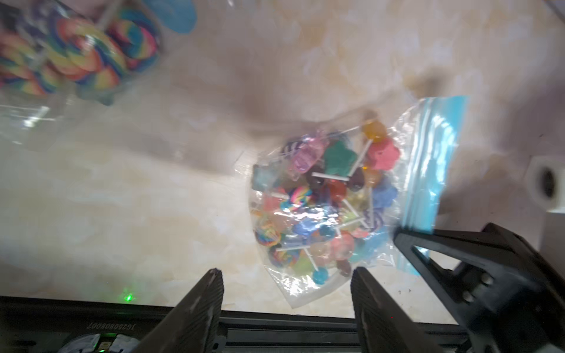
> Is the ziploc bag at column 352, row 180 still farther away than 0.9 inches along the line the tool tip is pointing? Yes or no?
yes
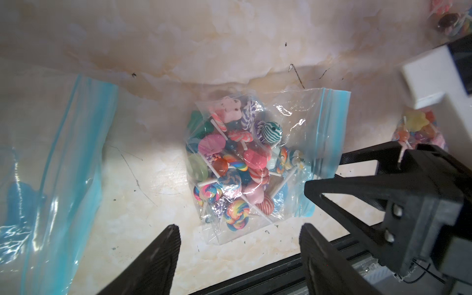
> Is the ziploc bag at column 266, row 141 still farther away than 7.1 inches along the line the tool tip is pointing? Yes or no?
no
